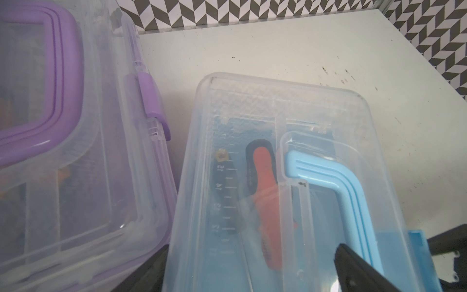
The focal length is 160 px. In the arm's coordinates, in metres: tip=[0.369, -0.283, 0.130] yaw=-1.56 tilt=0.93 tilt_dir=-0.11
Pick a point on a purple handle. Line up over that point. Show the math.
Purple handle: at (62, 28)
Where the gripper would land: (226, 240)
Offset right in the image: about -0.142 m
Offset up in the image: about 0.142 m
Image right, in the arm's axes = (cos(yaw), sin(yaw)) = (cos(-1.56), sin(-1.56)) = (0.011, -1.000)
Image up, in the arm's axes = (-sin(yaw), cos(yaw)) = (1.000, 0.011)
Move = offset right * image right + offset up * image up = -0.142 * (0.011, -1.000) + 0.142 * (1.000, 0.011) = (0.140, 0.144) m
Goal = tip + move = (0.369, -0.283) + (0.140, 0.144) = (0.509, -0.139) m
Distance to move = sqrt(0.140^2 + 0.144^2) = 0.201 m
Already lined up (within 0.02 m)? 0.201 >= 0.02, so no
